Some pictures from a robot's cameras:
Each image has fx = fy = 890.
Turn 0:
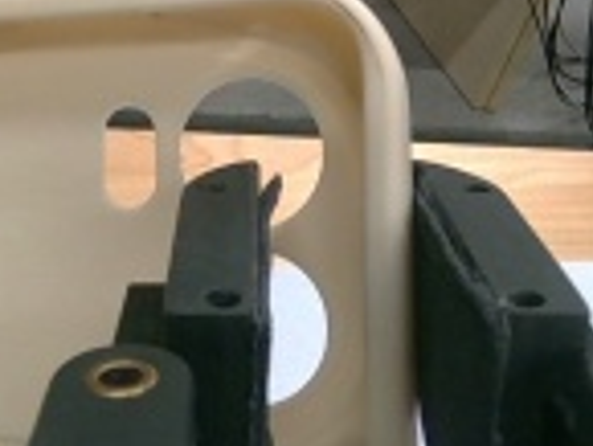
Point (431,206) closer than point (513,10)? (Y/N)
Y
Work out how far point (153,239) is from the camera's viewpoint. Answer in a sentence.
Point (153,239) sits about 4.8 inches away.
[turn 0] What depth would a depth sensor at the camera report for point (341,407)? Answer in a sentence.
It's roughly 4.0 inches from the lens.
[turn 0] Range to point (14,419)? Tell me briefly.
Roughly 4.8 inches.
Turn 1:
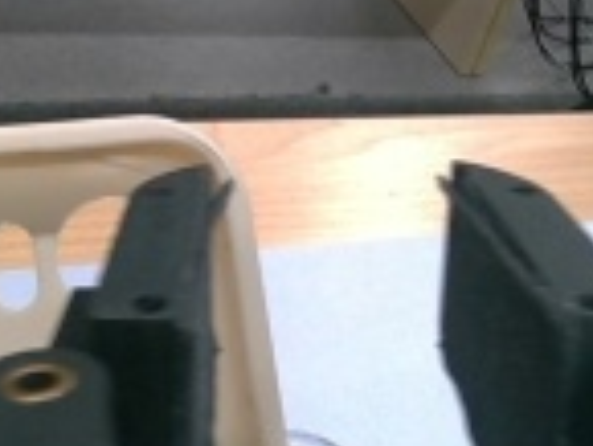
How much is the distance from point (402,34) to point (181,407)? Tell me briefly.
Estimated: 69.6 inches.
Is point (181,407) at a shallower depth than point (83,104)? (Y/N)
Y
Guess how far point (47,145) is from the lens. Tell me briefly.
4.5 inches.
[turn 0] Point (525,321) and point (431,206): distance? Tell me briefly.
1.0 inches or so.
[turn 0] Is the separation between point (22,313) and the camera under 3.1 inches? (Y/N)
N
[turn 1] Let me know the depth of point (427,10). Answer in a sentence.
Its depth is about 71.9 inches.
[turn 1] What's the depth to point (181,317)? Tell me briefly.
Roughly 3.2 inches from the viewpoint.
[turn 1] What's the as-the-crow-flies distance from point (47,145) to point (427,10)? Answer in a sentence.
That's roughly 70.5 inches.
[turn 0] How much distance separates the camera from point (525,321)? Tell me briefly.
3.0 inches from the camera.
